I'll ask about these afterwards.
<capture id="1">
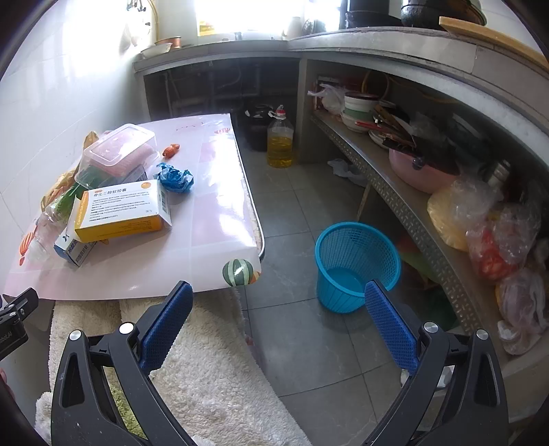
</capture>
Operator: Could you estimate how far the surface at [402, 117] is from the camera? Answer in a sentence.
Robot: From where the picture was taken, the surface at [402, 117] is about 0.854 m away.
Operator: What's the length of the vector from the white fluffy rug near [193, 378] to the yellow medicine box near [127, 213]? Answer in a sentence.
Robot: The Euclidean distance from the white fluffy rug near [193, 378] to the yellow medicine box near [127, 213] measures 0.181 m.
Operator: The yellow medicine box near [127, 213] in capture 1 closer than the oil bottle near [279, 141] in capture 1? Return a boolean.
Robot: True
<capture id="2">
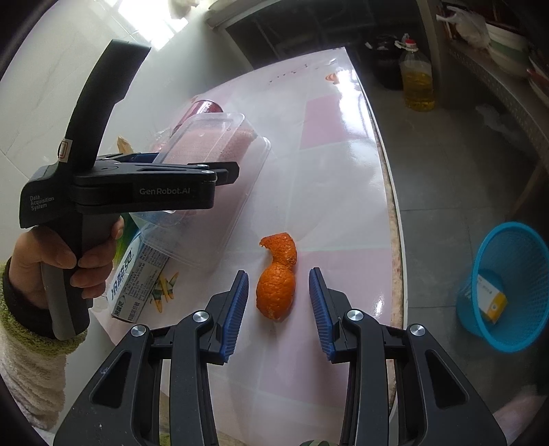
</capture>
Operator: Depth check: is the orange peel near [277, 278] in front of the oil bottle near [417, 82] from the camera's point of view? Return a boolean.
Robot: True
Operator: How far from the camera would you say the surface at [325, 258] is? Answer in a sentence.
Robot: The surface at [325, 258] appears at a camera distance of 0.130 m.
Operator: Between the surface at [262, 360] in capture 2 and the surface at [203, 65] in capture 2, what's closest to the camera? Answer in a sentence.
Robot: Out of the surface at [262, 360] in capture 2 and the surface at [203, 65] in capture 2, closest to the camera is the surface at [262, 360] in capture 2.
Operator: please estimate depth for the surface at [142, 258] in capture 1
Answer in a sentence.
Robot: Looking through the camera, the surface at [142, 258] in capture 1 is about 0.198 m away.
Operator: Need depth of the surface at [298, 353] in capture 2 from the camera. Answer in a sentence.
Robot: Seen from the camera, the surface at [298, 353] in capture 2 lies at a depth of 0.108 m.
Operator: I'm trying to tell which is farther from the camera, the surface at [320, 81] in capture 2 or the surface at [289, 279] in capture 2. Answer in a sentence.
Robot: Of the surface at [320, 81] in capture 2 and the surface at [289, 279] in capture 2, the one farther from the camera is the surface at [320, 81] in capture 2.
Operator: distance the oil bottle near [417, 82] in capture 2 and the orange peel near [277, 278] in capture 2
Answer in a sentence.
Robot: The straight-line distance between the oil bottle near [417, 82] in capture 2 and the orange peel near [277, 278] in capture 2 is 0.990 m.
